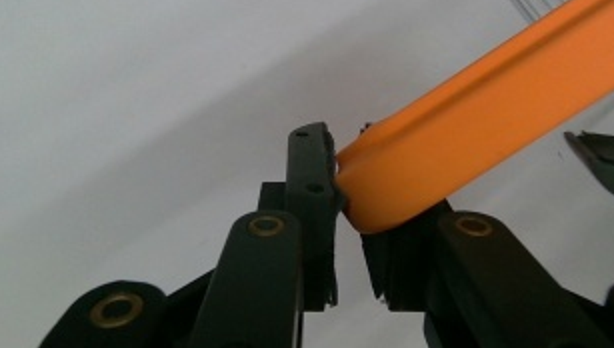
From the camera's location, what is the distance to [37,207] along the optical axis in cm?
20.3

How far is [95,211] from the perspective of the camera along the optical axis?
0.21 m

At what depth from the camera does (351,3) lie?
240 millimetres

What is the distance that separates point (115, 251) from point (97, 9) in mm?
121

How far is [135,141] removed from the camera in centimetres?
21.3

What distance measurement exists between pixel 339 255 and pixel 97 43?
0.16m

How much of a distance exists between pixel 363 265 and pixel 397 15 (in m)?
0.14

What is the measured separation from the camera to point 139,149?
213 millimetres

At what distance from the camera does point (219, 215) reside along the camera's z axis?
0.703 ft

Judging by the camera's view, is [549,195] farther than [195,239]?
Yes

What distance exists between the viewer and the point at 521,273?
65mm

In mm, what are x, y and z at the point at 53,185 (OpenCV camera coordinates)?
(-119, 5, 205)

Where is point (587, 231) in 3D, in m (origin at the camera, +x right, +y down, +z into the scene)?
(0.159, 0.032, 0.243)

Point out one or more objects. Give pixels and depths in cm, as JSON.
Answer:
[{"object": "orange phone case", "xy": [531, 73], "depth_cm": 8.3}]

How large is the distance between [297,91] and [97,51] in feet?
0.33

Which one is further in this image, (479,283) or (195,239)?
(195,239)

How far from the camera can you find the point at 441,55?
244 millimetres

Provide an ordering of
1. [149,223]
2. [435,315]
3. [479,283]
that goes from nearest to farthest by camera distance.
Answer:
1. [479,283]
2. [435,315]
3. [149,223]
